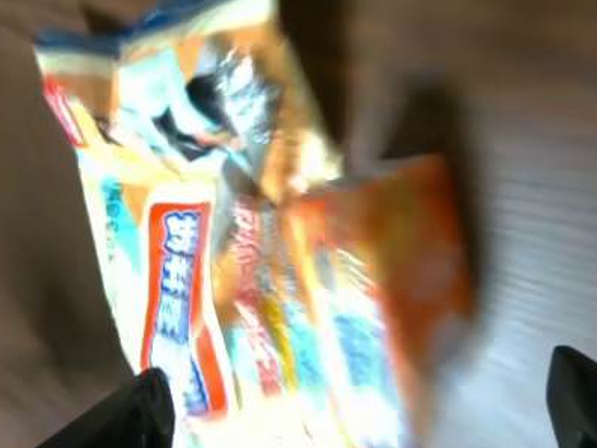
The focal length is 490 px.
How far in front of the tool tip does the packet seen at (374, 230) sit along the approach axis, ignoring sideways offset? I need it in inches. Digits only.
1.4

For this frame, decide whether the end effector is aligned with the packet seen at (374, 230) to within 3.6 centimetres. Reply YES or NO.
YES

